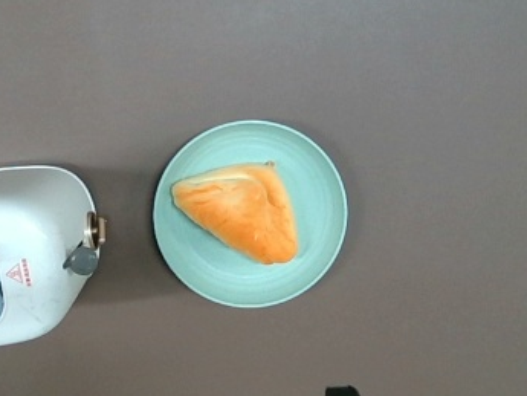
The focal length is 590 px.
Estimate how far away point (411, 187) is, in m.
0.622
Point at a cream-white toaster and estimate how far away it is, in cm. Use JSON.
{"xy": [29, 213], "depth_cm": 48.0}
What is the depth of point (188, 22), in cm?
59.5
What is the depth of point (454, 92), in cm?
60.2
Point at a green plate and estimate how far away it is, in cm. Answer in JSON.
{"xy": [320, 181], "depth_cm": 61.1}
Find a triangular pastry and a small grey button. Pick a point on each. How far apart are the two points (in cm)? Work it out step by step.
Triangular pastry: at (239, 213), depth: about 58.2 cm
Small grey button: at (78, 262), depth: about 49.2 cm
Offset in the image plane: about 14.5 cm
Depth offset = 58.2 - 49.2 = 9.0 cm
Distance = sqrt(offset in the image plane^2 + depth offset^2) = sqrt(14.5^2 + 9.0^2) = 17.1 cm
